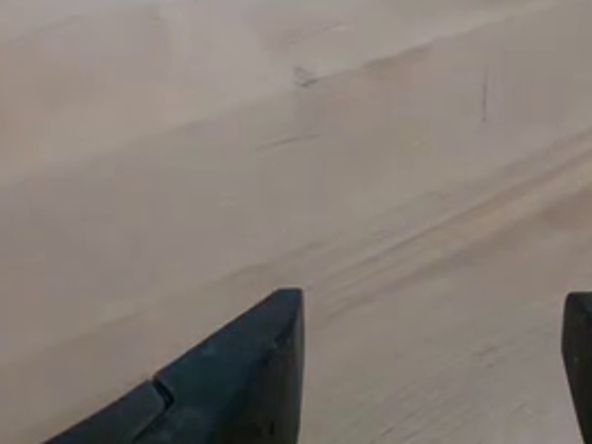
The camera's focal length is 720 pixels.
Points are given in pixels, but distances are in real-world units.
Pixel (56, 23) lies at a distance from pixel (425, 9) of about 4 inches.
Pixel (58, 182) lies at a distance from pixel (310, 166) of about 3 inches.
Pixel (16, 277) lies at a distance from pixel (237, 328) of about 4 inches.
The estimated depth of pixel (425, 9) from the camera is 9 inches.
Pixel (305, 140) appears at a camera distance of 8 inches.
Comparing pixel (237, 328) with pixel (56, 23), the nearer to the camera is pixel (237, 328).
